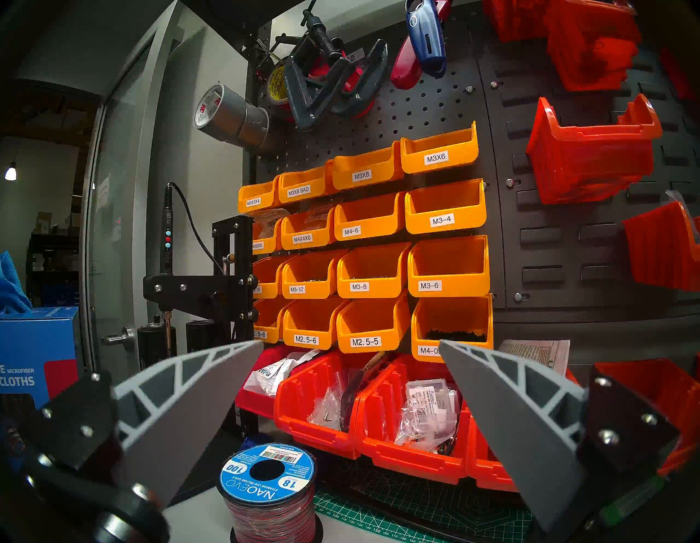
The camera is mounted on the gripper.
**Question:** Which is the far one, the spot at pixel (460, 253) or the spot at pixel (259, 430)?
**Answer:** the spot at pixel (259, 430)

**Question:** Depth estimate for the spot at pixel (343, 196), please. Roughly is fine. Write numbers in words.
**Answer:** four hundred ten millimetres

**Question:** Going by depth from the camera, is the spot at pixel (325, 11) the nearer one relative to the spot at pixel (548, 146)? Write 1 for yes and 0 for no.
**Answer:** 0

**Question:** Okay, the spot at pixel (559, 171) versus the spot at pixel (436, 159): which one's closer to the camera?
**Answer:** the spot at pixel (559, 171)

**Question:** What's the straight distance from the spot at pixel (548, 146) over to the spot at pixel (343, 196)? Roughly is fine. Write numbers in words.
**Answer:** two hundred seventy-four millimetres

